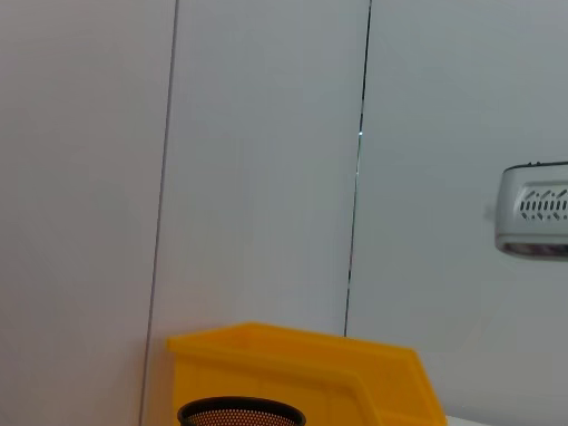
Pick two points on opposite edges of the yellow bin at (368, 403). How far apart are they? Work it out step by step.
True size ≈ 23.3 cm
Edge pixels: (174, 391), (432, 391)
Size in pixels = 432 - 174 = 258 px
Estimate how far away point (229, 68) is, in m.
0.718
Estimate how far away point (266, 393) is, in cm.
55.4
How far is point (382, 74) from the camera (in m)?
0.980
